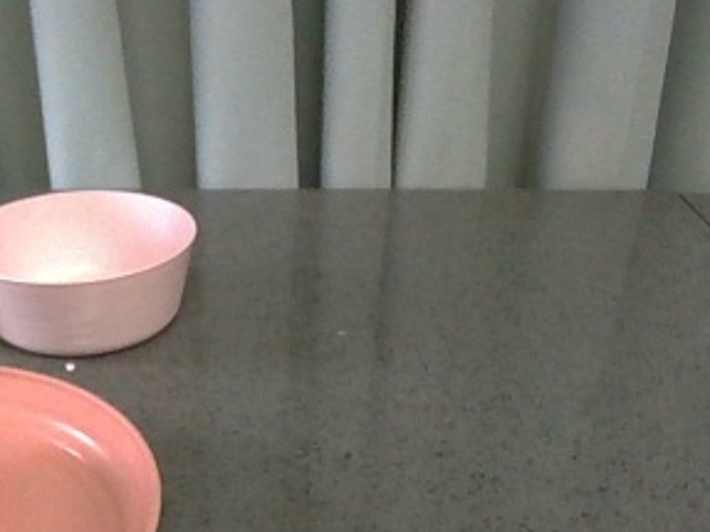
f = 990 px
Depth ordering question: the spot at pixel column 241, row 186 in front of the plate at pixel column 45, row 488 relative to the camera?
No.
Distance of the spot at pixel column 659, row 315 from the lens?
Around 548 millimeters.
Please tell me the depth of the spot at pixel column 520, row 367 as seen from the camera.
Around 485 millimeters.
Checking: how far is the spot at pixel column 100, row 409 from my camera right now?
Around 377 millimeters.
